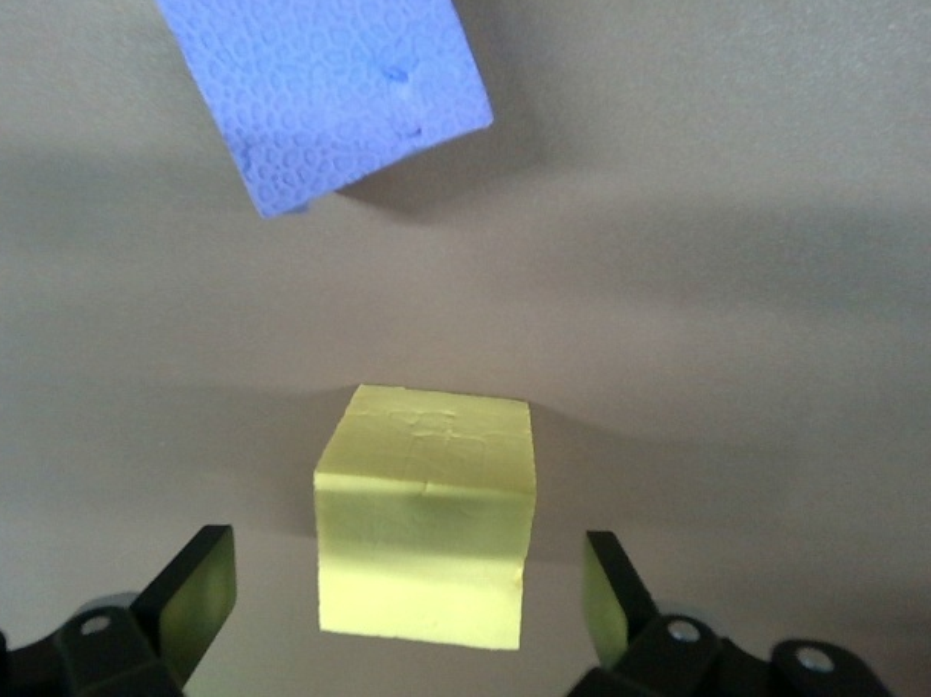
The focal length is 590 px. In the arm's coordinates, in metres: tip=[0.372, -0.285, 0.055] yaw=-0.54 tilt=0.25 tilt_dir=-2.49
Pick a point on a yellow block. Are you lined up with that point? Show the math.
Yellow block: pixel (425, 537)
Going straight down, the gripper lands at: (411, 550)
Gap right in the picture ~ 0.005 m
Gap up in the picture ~ 0.004 m
Picture right, in the arm's axes = (cos(yaw), sin(yaw)) = (cos(-0.54), sin(-0.54)) = (0.858, -0.514)
Picture up, in the arm's axes = (-sin(yaw), cos(yaw)) = (0.514, 0.858)
Move = gap right * picture right + gap up * picture up = 0.005 * (0.858, -0.514) + 0.004 * (0.514, 0.858) = (0.006, 0.001) m
Goal = tip + move = (0.372, -0.285) + (0.006, 0.001) = (0.378, -0.284) m
Distance to move = sqrt(0.006**2 + 0.001**2) = 0.006 m
Lined up (within 0.02 m)? 0.006 < 0.02, so yes
